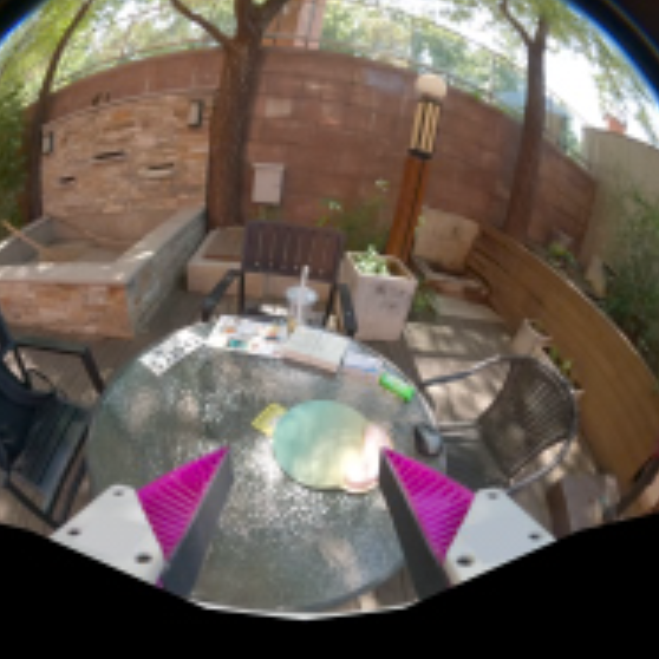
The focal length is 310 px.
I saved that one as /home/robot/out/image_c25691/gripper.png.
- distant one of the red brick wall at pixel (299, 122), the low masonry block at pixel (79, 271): the red brick wall
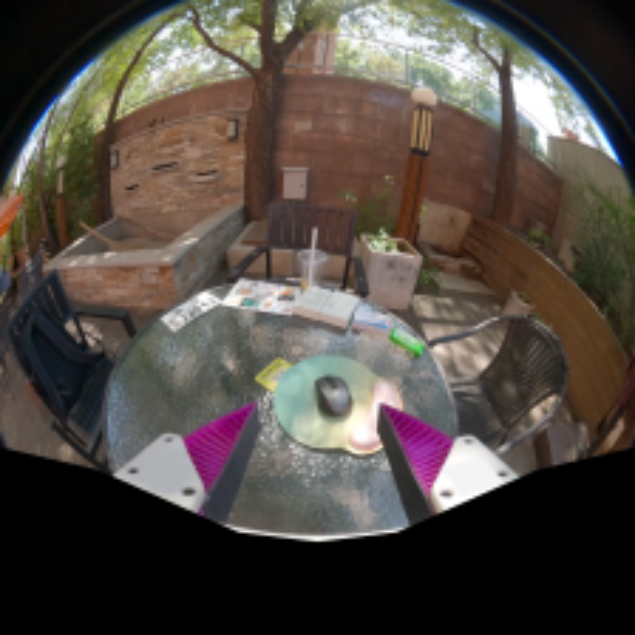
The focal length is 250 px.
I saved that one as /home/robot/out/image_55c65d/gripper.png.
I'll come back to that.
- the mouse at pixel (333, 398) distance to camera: 1.4 feet
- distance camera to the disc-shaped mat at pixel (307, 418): 1.4 feet
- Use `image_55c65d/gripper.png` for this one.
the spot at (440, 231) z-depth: 10.4 feet
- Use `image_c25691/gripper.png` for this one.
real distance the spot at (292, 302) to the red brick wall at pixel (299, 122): 9.7 feet
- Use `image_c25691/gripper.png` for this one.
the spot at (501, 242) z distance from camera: 10.0 feet
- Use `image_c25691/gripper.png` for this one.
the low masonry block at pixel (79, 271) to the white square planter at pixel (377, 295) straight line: 6.7 feet
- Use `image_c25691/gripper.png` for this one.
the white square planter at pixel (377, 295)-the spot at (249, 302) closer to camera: the white square planter at pixel (377, 295)
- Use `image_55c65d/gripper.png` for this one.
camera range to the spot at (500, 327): 6.7 feet
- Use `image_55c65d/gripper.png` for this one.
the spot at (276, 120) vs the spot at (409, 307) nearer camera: the spot at (409, 307)
